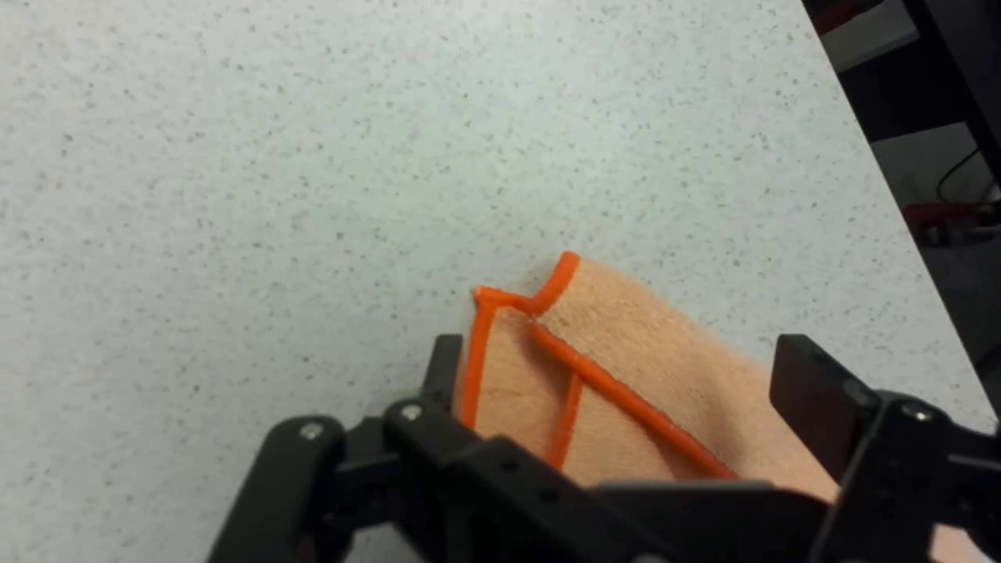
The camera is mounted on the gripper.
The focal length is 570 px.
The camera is 21.0cm above the table.
